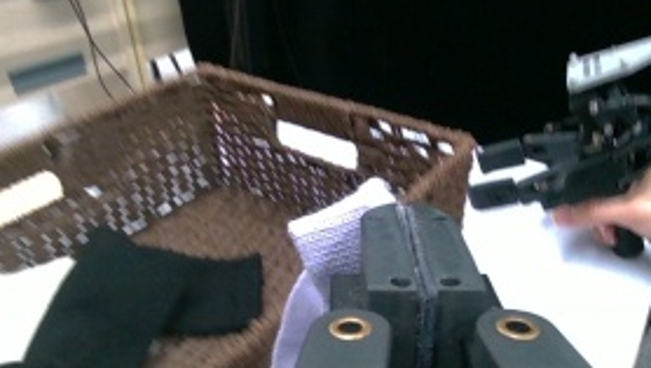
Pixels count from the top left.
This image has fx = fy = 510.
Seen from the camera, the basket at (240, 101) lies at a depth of 17.4 inches.
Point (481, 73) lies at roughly 49.4 inches from the camera.
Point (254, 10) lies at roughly 63.0 inches from the camera.
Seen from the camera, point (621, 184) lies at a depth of 13.9 inches.
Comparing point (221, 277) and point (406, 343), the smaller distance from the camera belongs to point (406, 343).
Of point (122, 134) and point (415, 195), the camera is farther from point (122, 134).
